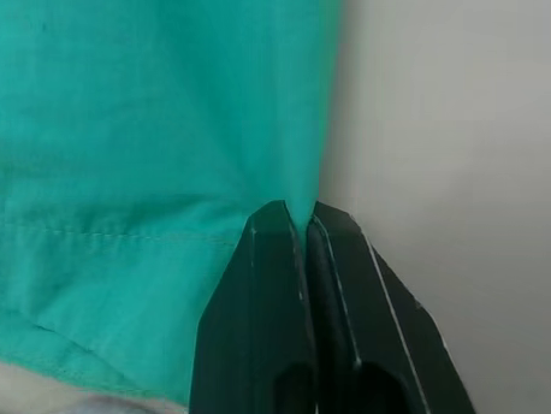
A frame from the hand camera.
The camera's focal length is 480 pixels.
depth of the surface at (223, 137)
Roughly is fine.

It's about 4in away.

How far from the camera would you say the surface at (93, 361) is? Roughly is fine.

I'd estimate 4in.

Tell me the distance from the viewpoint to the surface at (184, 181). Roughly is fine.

It's about 4in away.

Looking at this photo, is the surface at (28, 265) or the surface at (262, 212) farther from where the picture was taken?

My answer is the surface at (28, 265).

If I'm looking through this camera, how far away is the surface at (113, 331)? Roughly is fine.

It's about 4in away.

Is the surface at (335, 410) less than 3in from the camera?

yes

